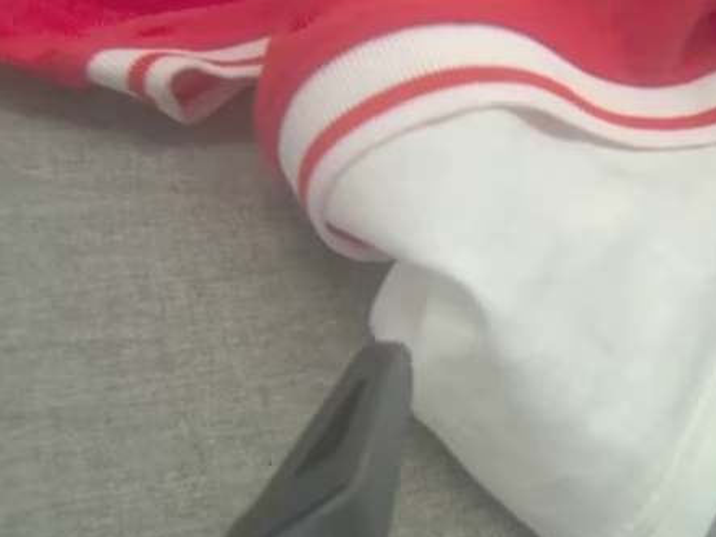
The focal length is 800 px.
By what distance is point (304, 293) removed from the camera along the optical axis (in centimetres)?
15.6

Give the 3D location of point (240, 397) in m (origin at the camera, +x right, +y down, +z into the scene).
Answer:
(-0.019, 0.021, 0.142)

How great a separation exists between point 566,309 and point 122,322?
0.240ft

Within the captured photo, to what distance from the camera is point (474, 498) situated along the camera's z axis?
139mm

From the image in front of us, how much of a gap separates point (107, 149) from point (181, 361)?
49mm

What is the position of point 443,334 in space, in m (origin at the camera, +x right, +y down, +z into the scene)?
(0.012, 0.010, 0.120)

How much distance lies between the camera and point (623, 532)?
0.123 m

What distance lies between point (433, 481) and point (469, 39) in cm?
7.5

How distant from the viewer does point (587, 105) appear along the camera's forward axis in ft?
0.461

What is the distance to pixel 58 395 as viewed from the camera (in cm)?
13.7

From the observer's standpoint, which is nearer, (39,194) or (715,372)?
(715,372)

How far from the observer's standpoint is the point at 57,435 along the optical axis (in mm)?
133

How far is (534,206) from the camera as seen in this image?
128 millimetres

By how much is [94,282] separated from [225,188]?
1.23 inches

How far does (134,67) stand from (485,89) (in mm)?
65

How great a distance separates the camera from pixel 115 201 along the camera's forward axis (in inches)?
6.34

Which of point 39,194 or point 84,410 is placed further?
point 39,194

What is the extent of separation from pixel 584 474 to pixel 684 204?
2.25 inches

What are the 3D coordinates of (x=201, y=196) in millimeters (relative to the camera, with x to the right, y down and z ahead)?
(-29, -14, 166)

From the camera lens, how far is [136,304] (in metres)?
0.149
